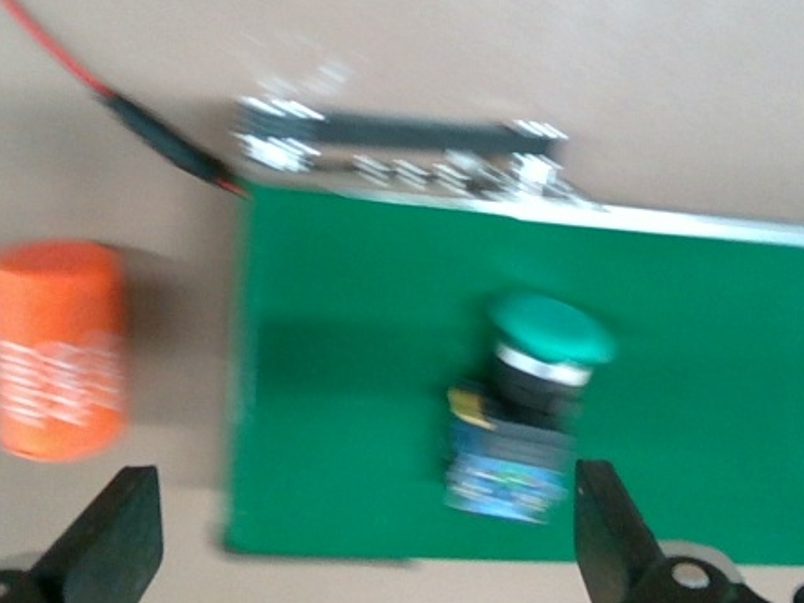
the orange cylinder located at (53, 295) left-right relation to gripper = left
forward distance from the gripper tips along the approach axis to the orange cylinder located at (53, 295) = 107 millimeters
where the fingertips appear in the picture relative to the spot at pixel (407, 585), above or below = above
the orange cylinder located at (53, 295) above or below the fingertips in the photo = above
